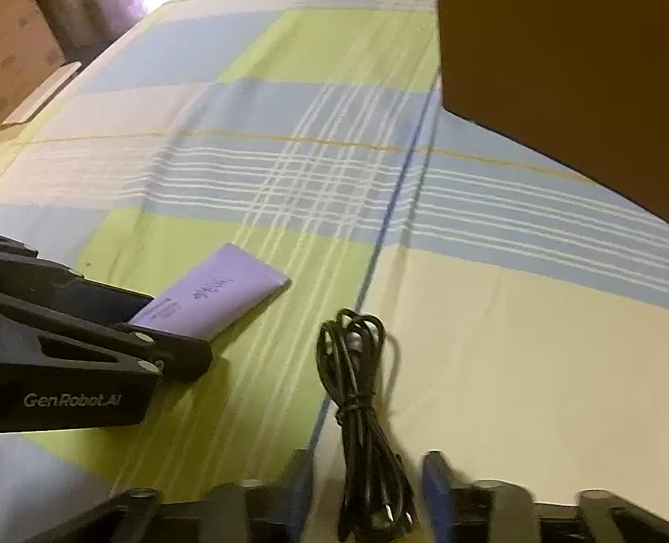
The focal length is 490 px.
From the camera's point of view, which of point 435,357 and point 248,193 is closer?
point 435,357

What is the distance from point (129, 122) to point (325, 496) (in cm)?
32.6

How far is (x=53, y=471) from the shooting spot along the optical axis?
0.188 meters

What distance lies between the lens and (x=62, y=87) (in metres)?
1.370

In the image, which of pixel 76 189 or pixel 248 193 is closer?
pixel 248 193

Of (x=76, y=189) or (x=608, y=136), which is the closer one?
(x=608, y=136)

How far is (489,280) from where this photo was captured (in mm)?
214

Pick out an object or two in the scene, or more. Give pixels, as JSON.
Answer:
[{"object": "bundled black cable", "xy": [368, 435]}]

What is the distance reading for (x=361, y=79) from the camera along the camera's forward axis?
0.344 metres

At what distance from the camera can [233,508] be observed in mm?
82

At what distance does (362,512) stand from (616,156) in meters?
0.209

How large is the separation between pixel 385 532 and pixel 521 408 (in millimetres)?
72

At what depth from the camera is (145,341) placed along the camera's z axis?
0.521 feet

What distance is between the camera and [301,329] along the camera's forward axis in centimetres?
21.6

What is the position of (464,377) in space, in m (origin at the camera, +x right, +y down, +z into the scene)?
(0.051, 0.041, 0.187)

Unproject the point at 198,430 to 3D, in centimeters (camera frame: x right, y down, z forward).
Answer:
(-5.7, 6.4, 19.2)

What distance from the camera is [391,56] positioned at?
1.187ft

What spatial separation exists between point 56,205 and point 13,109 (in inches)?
55.50
